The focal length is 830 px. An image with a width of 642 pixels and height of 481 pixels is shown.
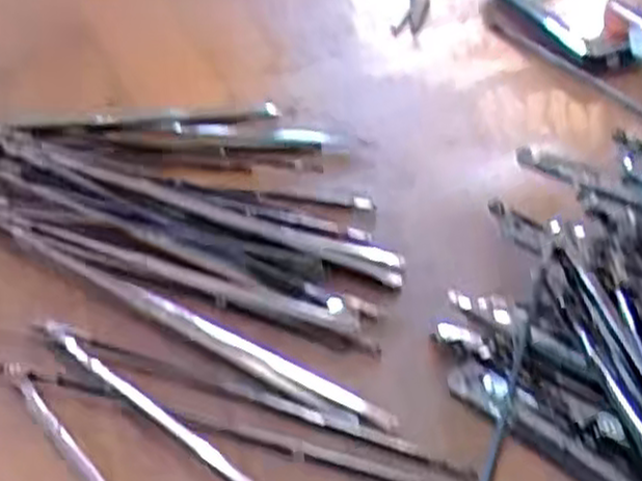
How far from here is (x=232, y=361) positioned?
29.5 cm

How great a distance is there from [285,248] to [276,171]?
59 mm

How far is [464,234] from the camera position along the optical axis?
0.340 m

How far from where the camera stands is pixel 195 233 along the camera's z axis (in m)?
0.346

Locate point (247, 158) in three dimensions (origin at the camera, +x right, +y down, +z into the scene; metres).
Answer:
(-0.034, -0.039, 0.396)

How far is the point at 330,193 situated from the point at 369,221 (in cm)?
2.4

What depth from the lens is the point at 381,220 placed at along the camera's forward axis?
1.174 ft

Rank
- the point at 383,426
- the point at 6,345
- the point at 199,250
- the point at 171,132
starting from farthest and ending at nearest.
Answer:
the point at 171,132 > the point at 199,250 > the point at 6,345 > the point at 383,426

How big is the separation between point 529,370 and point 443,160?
0.130 meters

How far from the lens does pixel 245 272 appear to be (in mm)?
330

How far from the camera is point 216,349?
0.300 metres

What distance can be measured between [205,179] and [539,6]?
268 millimetres

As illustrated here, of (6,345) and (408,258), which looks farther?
(408,258)

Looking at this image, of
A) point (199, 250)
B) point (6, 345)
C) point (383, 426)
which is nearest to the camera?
point (383, 426)

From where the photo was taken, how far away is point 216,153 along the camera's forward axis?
39.8 cm

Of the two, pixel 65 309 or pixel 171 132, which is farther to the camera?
pixel 171 132

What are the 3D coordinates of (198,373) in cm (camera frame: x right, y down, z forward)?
(-4.3, 4.7, 29.2)

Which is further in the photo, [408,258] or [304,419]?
[408,258]

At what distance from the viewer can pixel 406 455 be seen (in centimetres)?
26.1

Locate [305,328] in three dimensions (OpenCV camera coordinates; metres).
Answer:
(-0.005, 0.033, 0.307)

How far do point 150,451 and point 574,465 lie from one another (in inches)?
5.32

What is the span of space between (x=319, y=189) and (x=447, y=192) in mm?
57

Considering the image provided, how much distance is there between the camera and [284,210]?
0.359 meters
